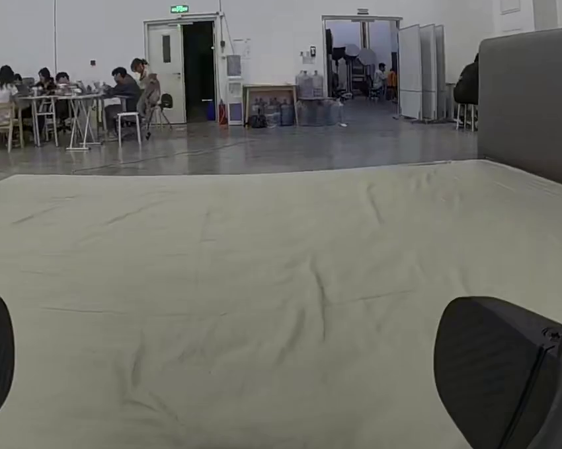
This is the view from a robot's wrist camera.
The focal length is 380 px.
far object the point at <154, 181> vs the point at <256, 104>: point at <256, 104>
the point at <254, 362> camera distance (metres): 0.47
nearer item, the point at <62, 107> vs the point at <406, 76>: point at <62, 107>
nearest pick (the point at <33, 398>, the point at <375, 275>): point at <33, 398>
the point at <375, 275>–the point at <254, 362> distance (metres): 0.29
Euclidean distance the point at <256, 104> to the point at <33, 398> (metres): 6.74
